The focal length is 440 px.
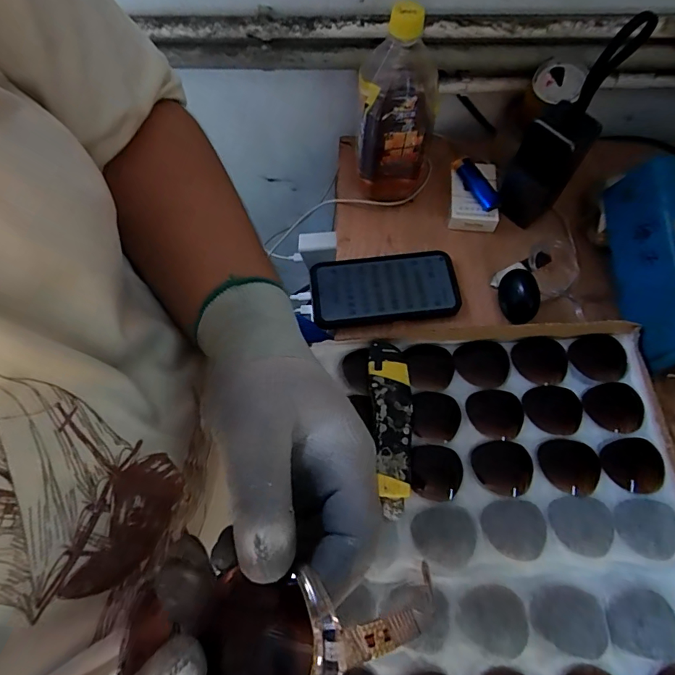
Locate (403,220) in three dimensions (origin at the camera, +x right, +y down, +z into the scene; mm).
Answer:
(84, -150, 563)

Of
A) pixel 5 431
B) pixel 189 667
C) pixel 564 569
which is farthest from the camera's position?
pixel 564 569

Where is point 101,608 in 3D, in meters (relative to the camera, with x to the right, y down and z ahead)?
(-0.121, 0.139, 0.227)

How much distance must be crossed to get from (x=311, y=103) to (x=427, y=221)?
0.727ft

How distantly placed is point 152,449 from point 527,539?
327 millimetres

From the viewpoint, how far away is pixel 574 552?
0.388 meters

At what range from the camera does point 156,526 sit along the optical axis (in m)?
0.242

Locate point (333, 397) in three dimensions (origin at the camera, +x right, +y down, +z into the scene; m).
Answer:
(-0.002, 0.028, 0.207)

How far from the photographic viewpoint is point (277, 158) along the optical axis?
68.4cm

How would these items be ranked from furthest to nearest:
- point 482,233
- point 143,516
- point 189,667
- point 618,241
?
point 482,233 → point 618,241 → point 143,516 → point 189,667

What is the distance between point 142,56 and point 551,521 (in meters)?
0.470

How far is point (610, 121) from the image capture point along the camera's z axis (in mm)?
617

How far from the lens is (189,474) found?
0.828 ft

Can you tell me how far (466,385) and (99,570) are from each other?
1.114 ft

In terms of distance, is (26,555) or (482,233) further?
(482,233)

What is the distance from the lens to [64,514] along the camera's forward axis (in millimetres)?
208

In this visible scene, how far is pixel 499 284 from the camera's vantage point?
514mm

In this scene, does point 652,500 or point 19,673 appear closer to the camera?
point 19,673

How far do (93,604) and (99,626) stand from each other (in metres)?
0.011

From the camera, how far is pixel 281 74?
55.7 centimetres

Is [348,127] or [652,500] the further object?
[348,127]

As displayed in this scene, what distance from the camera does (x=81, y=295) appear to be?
20.0cm

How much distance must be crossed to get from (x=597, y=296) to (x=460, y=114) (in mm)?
297
